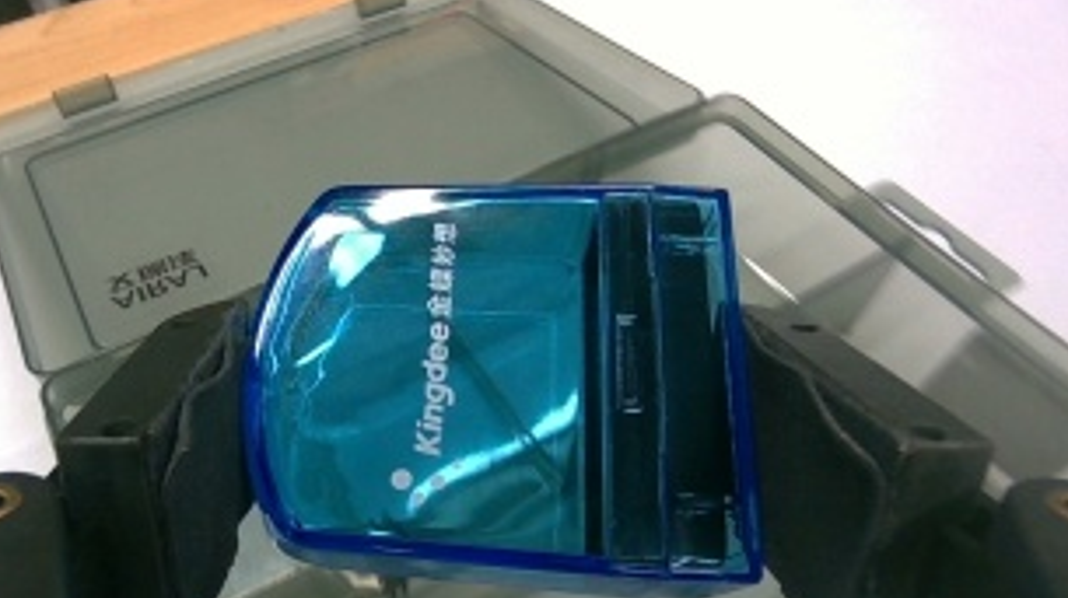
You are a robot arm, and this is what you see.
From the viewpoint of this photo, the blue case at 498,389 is 9.4cm away.
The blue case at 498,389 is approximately 6.2cm in width.
